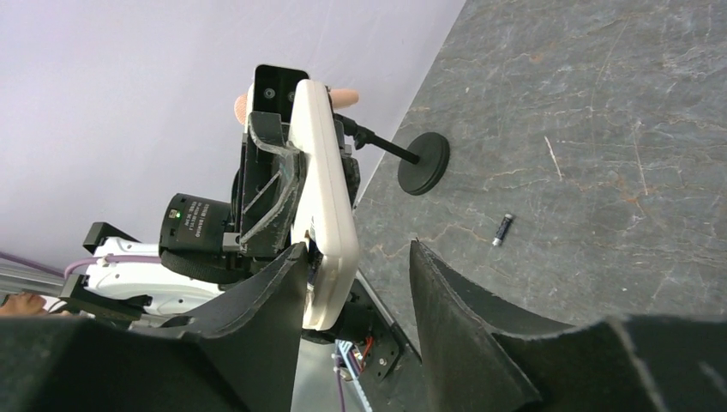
the remote seen at column 327, row 197 compared to point column 714, row 110, nearer ... the remote seen at column 327, row 197
point column 627, row 128 compared to point column 127, row 221, nearer ... point column 627, row 128
point column 620, row 112 compared to point column 171, row 79, nearer ... point column 620, row 112
point column 195, row 192 compared to point column 652, row 209, nearer ... point column 652, row 209
the remote seen at column 327, row 197 to point column 620, row 112 dist ... 39.9 centimeters
range point column 171, row 79 to point column 714, row 110 ... 74.2 centimeters
